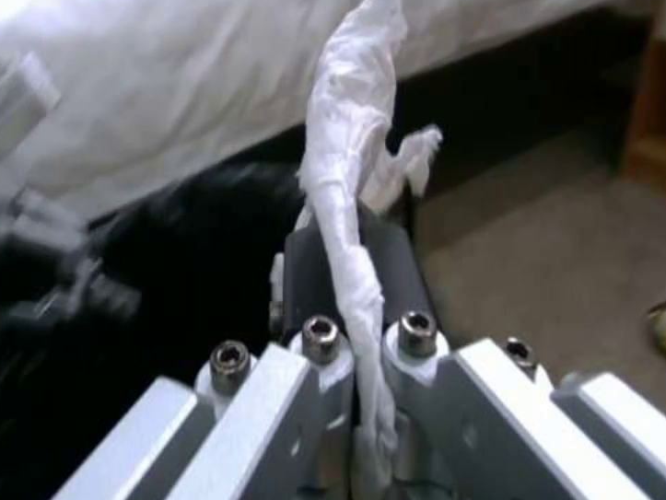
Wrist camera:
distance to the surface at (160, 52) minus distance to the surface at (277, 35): -8.3cm
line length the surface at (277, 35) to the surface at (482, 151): 88.7cm
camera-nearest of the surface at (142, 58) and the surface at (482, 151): The surface at (142, 58)
